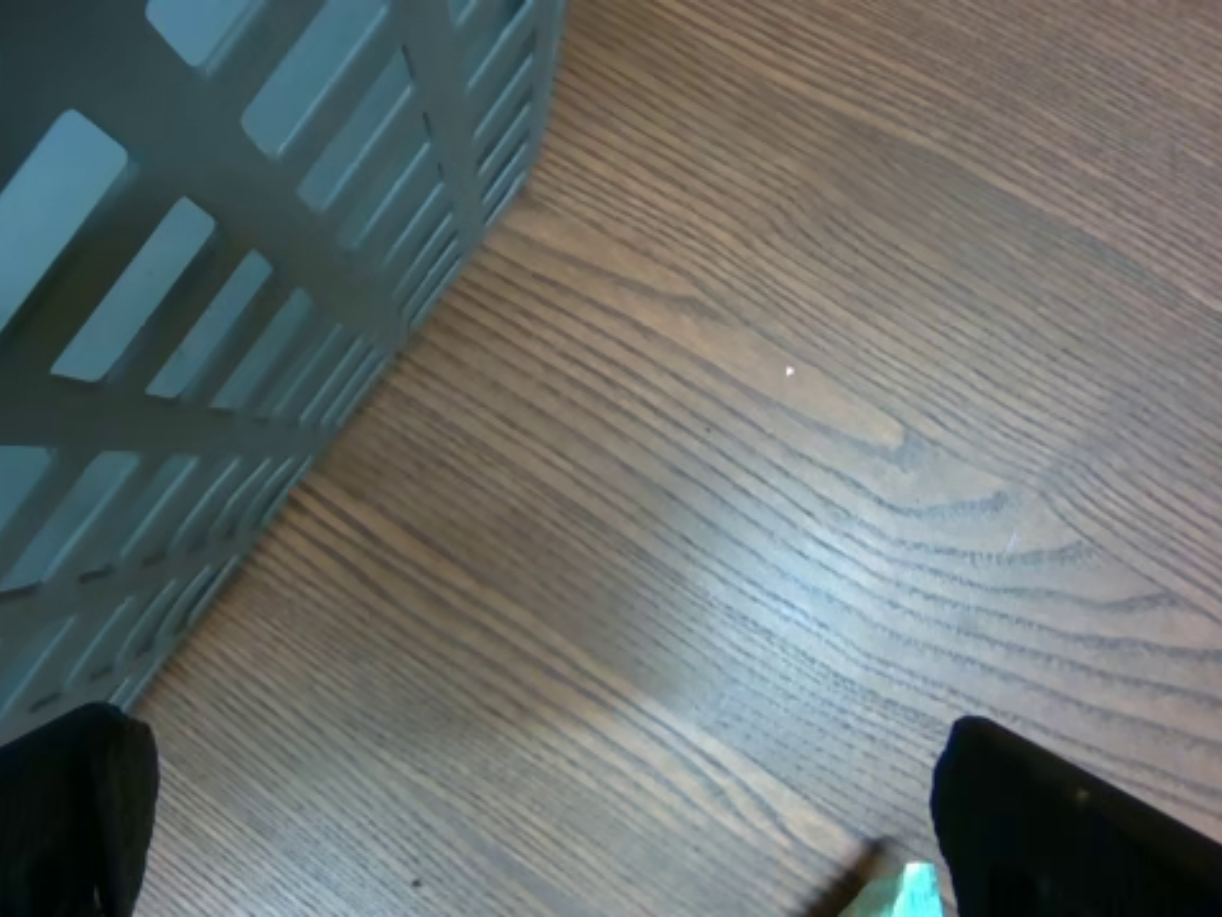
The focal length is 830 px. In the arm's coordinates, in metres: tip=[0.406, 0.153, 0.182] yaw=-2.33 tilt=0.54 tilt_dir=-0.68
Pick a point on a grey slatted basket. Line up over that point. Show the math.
Grey slatted basket: at (105, 217)
Going straight down, the gripper lands at: (557, 606)
Offset right in the picture ≈ -0.053 m
Offset up in the picture ≈ 0.063 m
Picture right, in the arm's axes = (cos(yaw), sin(yaw)) = (cos(-2.33), sin(-2.33)) = (-0.688, -0.725)
Picture up, in the arm's axes = (-sin(yaw), cos(yaw)) = (0.725, -0.688)
Move = offset right * picture right + offset up * picture up = -0.053 * (-0.688, -0.725) + 0.063 * (0.725, -0.688) = (0.082, -0.005) m
Target = tip + move = (0.406, 0.153) + (0.082, -0.005) = (0.488, 0.148) m
Distance to move = sqrt(0.082^2 + (-0.005)^2) = 0.082 m
Lined up already (within 0.02 m)? 0.082 >= 0.02, so no
